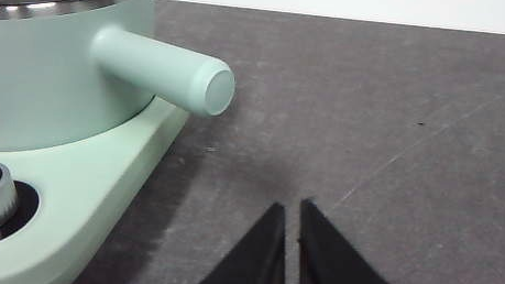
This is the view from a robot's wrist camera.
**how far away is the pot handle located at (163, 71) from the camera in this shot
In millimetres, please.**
259

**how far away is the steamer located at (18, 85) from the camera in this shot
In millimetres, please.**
272

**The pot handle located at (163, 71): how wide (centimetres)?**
2.9

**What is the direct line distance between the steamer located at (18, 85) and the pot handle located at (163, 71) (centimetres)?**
8.3

